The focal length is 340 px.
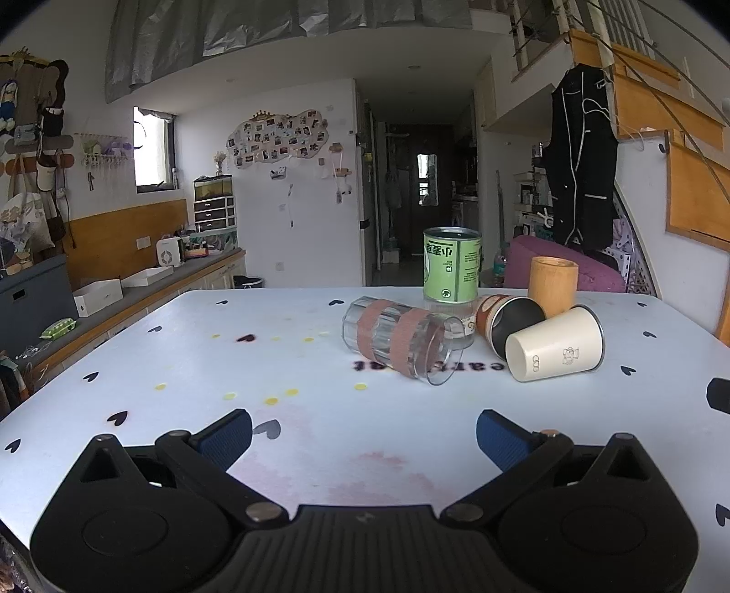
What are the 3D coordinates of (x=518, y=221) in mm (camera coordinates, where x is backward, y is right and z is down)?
(-1860, 948, -683)

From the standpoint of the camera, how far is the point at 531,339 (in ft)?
1.099

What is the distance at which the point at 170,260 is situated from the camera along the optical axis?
7.473 feet

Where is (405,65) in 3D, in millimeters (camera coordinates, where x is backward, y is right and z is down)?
(-1925, 307, -1972)

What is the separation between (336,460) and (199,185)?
3.011m

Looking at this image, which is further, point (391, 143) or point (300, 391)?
point (391, 143)

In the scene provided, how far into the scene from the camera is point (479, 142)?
234.8 centimetres

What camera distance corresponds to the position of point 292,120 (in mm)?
2378

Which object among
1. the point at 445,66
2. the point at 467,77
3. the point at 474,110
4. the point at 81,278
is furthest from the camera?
the point at 474,110

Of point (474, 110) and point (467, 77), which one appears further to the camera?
point (474, 110)

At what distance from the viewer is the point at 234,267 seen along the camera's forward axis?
2739 millimetres

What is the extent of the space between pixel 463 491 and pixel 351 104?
2845mm

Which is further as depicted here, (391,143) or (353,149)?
(391,143)

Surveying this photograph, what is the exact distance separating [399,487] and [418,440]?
57 millimetres

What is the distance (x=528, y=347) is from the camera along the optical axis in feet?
1.084

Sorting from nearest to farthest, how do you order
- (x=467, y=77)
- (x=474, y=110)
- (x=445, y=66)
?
(x=445, y=66) → (x=467, y=77) → (x=474, y=110)

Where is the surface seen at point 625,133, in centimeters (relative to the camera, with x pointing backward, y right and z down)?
(-60.9, 72.3, -55.4)

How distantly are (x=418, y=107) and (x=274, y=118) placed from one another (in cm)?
164.1

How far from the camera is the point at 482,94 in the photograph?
2014 mm

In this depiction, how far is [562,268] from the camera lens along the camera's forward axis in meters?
0.371

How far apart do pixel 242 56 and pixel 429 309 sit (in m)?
2.195

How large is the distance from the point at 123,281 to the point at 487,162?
2.778m

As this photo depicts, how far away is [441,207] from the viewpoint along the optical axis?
167.46 inches
